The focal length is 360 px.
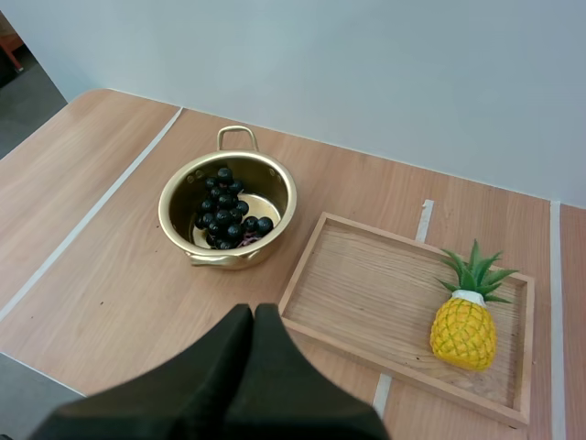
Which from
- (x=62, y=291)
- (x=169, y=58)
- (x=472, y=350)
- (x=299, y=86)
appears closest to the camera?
(x=472, y=350)

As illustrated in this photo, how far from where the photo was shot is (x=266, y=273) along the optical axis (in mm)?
443

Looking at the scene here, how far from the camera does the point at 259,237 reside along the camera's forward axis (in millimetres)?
423

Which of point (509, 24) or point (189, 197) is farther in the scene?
point (189, 197)

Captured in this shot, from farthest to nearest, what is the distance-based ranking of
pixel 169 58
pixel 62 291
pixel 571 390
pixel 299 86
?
pixel 169 58
pixel 299 86
pixel 62 291
pixel 571 390

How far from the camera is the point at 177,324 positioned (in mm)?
407

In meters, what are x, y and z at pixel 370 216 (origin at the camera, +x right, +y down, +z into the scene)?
(0.100, -0.009, 0.487)

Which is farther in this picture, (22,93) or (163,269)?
(22,93)

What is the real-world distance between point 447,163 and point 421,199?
0.224 ft

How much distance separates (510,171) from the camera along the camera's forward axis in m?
0.48

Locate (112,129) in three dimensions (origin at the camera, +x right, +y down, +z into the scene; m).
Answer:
(-0.321, -0.162, 0.611)

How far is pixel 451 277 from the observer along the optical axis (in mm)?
421

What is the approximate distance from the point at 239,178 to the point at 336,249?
16.7 centimetres

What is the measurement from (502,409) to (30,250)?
0.58 meters

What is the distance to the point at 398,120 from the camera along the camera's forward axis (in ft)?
1.59

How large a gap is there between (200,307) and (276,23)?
359 mm

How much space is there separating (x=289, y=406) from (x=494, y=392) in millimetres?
379

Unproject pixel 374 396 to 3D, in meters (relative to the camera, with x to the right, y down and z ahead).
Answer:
(0.078, 0.175, 0.358)

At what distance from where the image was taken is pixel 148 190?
1.735 ft

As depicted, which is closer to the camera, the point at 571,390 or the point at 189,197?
the point at 571,390

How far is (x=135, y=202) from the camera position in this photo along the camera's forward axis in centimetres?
51.5

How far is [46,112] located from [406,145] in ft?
6.21

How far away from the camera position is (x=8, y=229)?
0.49 m
